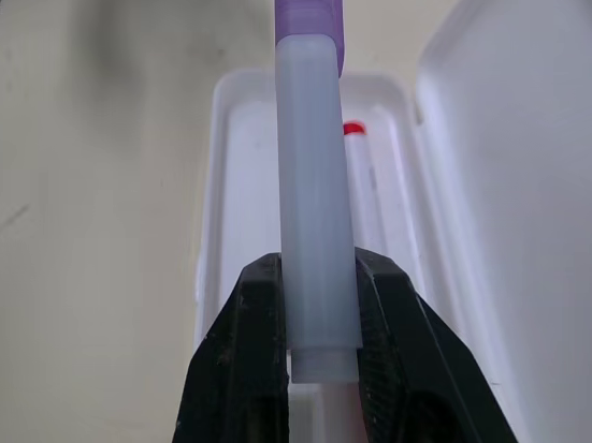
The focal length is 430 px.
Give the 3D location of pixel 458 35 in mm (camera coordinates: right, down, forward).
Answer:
(72, -83, 190)

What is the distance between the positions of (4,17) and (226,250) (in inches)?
7.94

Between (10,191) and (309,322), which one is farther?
(10,191)

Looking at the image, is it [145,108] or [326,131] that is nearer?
[326,131]

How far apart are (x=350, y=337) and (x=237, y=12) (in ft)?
0.785

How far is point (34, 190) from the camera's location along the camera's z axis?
7.51 inches

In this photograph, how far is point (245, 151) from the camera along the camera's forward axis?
0.209m

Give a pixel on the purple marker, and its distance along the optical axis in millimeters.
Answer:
(308, 168), 90 millimeters

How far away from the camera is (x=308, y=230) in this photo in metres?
0.085

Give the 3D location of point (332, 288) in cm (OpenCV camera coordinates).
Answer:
(0.7, 1.3, 8.1)

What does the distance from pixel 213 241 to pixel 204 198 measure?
23 mm

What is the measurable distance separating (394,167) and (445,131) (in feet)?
0.095

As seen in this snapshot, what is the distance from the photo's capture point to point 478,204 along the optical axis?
17.8 cm

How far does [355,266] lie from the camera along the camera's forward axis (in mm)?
86

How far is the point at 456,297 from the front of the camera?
17.7 centimetres

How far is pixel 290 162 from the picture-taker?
0.092 meters

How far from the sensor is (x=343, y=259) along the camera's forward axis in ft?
0.277

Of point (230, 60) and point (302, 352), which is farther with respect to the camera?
point (230, 60)
